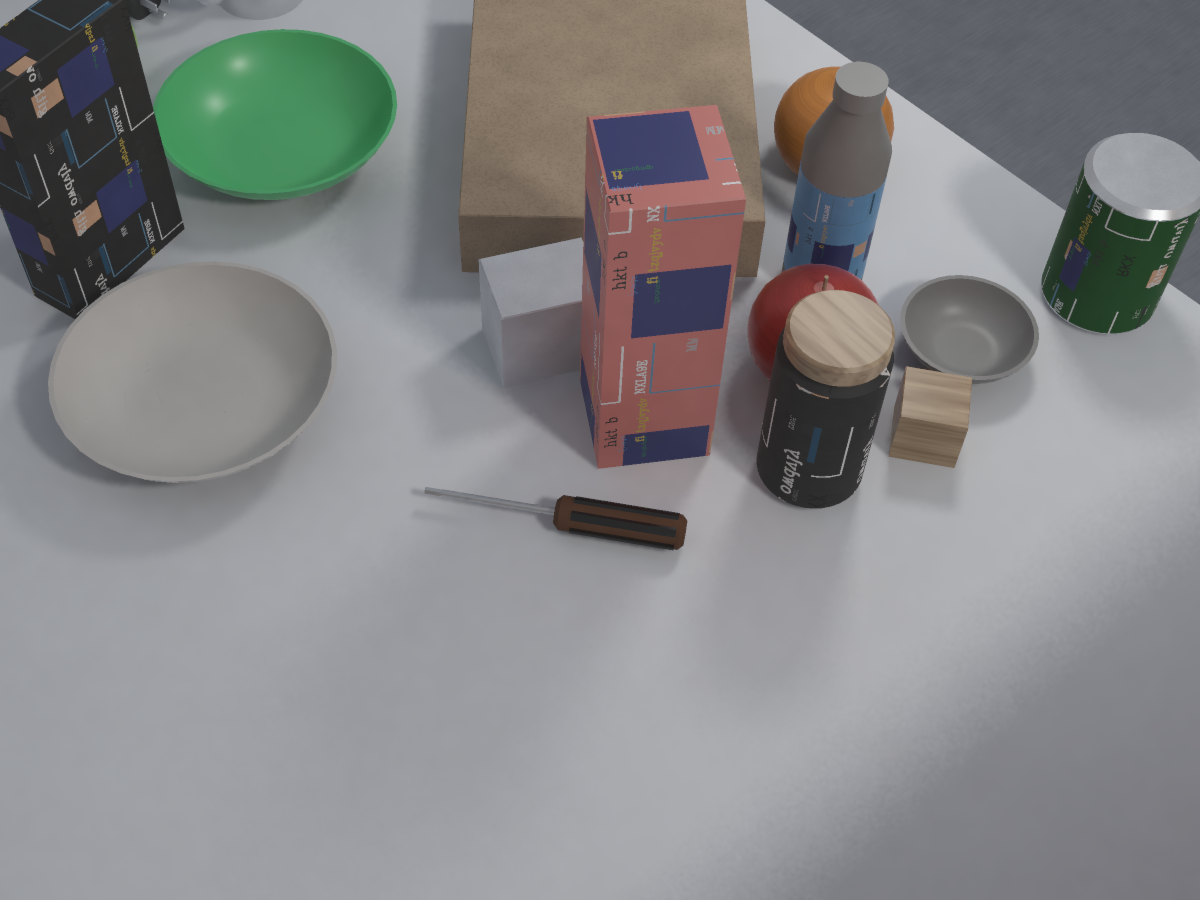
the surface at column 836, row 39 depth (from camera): 2237 mm.
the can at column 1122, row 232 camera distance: 931 mm.
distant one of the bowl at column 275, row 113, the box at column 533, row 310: The bowl.
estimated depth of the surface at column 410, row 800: 804 mm.
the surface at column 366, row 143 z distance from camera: 1069 mm.
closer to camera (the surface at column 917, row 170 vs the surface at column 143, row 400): The surface at column 143, row 400.
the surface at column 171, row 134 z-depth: 1053 mm.
